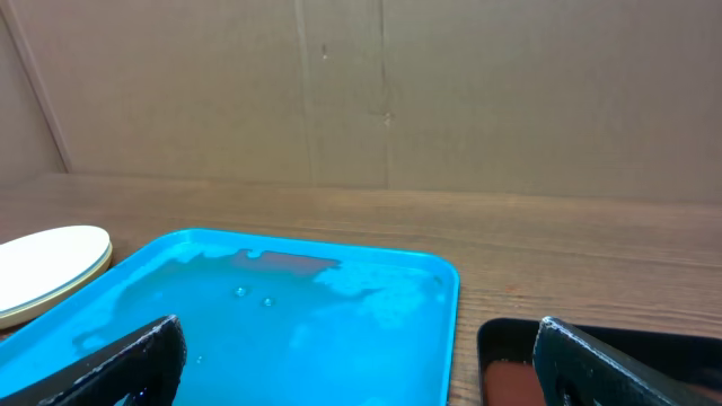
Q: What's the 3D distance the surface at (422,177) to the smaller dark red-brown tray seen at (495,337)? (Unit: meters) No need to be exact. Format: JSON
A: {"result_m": 0.37}
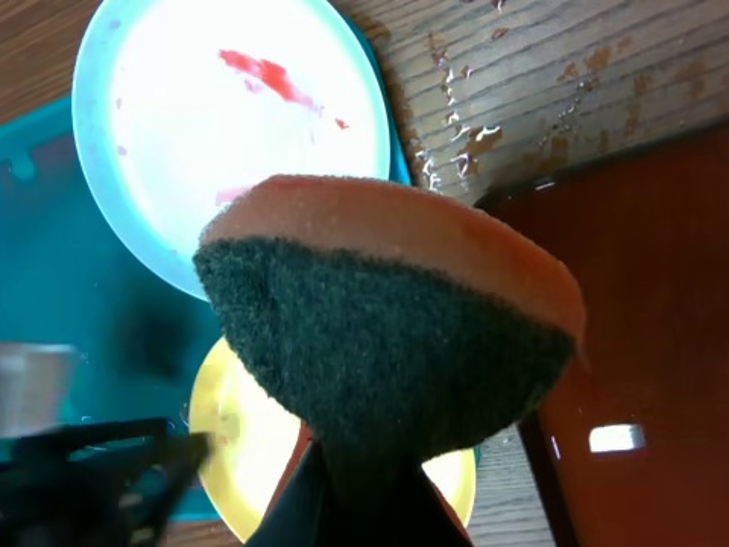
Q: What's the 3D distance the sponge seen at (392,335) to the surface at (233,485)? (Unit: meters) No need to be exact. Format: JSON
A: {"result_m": 0.32}
